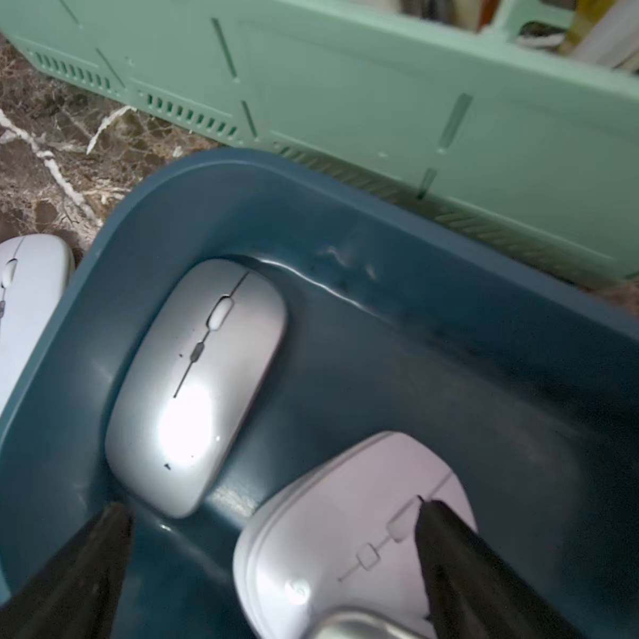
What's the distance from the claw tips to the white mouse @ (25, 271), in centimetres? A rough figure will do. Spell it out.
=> Seventeen centimetres
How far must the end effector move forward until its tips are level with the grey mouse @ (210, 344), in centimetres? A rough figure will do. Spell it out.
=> Seven centimetres
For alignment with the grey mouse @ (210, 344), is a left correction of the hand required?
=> Yes
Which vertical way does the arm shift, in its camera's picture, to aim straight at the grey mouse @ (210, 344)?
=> Up
